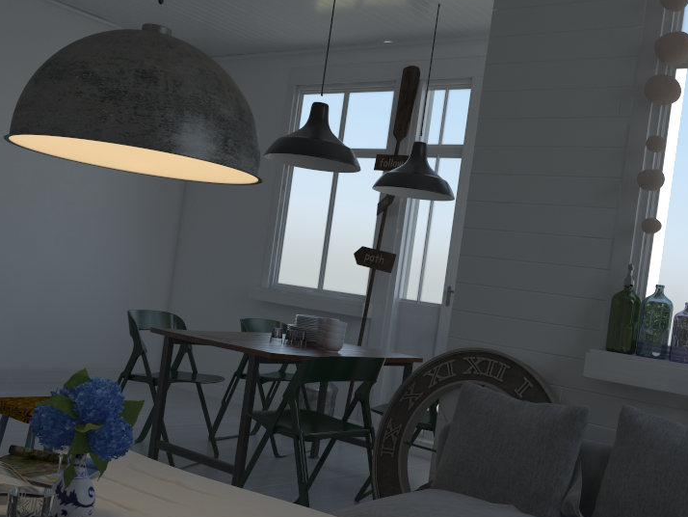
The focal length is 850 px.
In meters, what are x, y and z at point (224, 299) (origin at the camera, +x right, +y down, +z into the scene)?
(-1.27, 0.44, 9.16)

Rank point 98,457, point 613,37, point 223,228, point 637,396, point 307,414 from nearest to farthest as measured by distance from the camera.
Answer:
point 98,457 < point 637,396 < point 613,37 < point 307,414 < point 223,228

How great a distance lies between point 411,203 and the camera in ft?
25.6

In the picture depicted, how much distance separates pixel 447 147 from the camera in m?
7.60

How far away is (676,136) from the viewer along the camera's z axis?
3.97 metres

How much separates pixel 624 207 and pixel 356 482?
2.93 metres

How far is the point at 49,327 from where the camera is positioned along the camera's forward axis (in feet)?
28.4

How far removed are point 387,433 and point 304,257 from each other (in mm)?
4152

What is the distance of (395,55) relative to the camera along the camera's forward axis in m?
8.05

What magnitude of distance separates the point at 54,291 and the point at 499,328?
222 inches

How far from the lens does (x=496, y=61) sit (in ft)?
15.0

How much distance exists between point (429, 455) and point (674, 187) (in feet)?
12.6

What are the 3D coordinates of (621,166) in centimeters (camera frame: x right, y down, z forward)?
(133, -44, 405)

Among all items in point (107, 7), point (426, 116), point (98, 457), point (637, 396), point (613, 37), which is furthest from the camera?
point (107, 7)

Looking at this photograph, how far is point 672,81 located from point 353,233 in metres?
4.64

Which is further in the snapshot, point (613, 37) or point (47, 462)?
point (613, 37)

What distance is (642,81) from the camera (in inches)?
159

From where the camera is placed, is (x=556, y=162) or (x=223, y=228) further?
(x=223, y=228)

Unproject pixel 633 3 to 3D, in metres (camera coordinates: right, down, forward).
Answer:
(1.40, -1.24, 4.11)

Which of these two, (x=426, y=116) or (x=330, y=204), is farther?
(x=330, y=204)

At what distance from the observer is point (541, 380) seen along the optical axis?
161 inches

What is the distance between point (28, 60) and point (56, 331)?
263cm

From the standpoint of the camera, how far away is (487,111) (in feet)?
15.0
